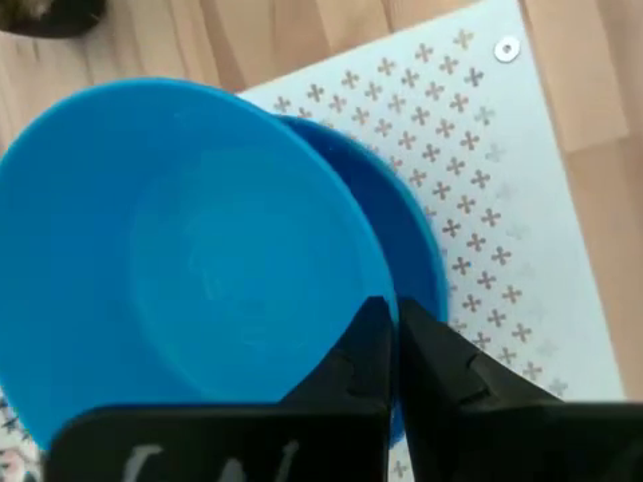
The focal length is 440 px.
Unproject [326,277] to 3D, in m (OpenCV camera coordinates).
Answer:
(0.002, 0.012, 0.139)

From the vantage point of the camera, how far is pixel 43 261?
136 mm

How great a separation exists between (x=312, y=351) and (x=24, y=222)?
9.2 cm

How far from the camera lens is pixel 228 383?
15.5cm

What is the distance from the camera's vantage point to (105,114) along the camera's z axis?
11.3 centimetres

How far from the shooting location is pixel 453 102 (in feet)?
0.573

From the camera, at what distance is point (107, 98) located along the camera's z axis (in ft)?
0.351

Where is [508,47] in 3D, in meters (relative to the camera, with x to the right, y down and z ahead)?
(0.075, -0.077, 0.168)

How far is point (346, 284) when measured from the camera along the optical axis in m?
0.136

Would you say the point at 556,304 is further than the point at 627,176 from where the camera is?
No

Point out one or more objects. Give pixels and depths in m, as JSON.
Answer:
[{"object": "bright blue mini bowl", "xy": [190, 255], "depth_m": 0.153}, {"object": "white perforated board", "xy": [485, 174], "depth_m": 0.172}]

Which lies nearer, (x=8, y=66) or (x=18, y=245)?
(x=18, y=245)

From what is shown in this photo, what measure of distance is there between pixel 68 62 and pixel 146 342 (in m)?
0.340

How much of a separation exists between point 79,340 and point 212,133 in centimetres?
8.0

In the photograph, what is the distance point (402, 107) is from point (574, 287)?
0.330 ft

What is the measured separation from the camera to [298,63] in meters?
0.332

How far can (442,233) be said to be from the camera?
0.585ft

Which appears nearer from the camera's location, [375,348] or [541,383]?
[375,348]
